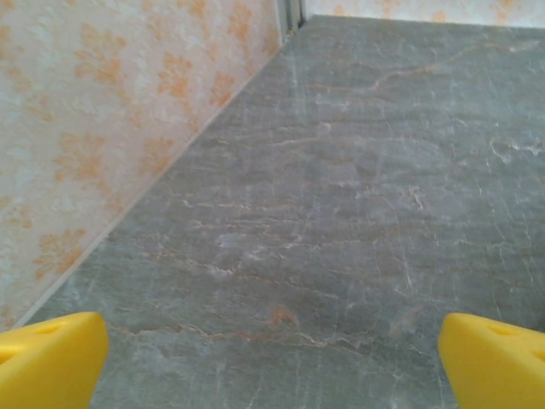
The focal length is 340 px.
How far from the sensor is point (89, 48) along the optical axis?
11.39 inches

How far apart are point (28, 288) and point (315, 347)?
265mm

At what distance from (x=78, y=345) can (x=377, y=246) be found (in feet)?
0.67

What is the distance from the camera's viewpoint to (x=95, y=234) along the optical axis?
347 millimetres

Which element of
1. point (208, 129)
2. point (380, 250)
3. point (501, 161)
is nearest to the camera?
point (380, 250)

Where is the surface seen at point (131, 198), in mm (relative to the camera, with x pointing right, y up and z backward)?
(-154, 8, -375)

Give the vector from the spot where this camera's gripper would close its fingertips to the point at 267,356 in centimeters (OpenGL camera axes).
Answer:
(-0.2, -5.8, -11.2)

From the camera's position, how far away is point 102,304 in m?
0.25

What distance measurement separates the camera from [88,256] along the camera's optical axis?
27.7 cm

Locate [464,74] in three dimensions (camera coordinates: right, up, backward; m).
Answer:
(0.209, 0.139, -0.354)

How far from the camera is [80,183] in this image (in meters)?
0.32

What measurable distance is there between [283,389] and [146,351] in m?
0.09

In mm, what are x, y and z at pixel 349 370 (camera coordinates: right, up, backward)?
(47, -96, -194)

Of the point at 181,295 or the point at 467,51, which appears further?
the point at 467,51

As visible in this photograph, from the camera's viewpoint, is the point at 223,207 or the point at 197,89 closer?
the point at 223,207

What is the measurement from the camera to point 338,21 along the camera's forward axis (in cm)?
47.9

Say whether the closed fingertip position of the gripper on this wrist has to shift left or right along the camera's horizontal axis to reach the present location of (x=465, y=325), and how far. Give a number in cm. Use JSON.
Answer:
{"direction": "right", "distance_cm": 4.8}

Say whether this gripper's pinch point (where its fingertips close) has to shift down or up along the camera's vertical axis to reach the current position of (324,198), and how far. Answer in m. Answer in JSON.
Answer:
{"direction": "up", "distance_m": 0.040}

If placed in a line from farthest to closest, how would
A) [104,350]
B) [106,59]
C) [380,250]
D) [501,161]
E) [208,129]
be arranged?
[208,129]
[106,59]
[501,161]
[380,250]
[104,350]

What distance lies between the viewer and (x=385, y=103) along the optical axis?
1.127ft

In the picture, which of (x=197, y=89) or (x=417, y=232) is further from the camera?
(x=197, y=89)

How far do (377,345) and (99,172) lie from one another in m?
0.29

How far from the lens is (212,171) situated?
1.048 ft

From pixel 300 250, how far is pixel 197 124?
10.31 inches

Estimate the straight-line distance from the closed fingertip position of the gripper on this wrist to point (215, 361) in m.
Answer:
0.14

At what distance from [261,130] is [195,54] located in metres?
0.14

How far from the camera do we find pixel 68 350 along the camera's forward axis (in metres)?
0.08
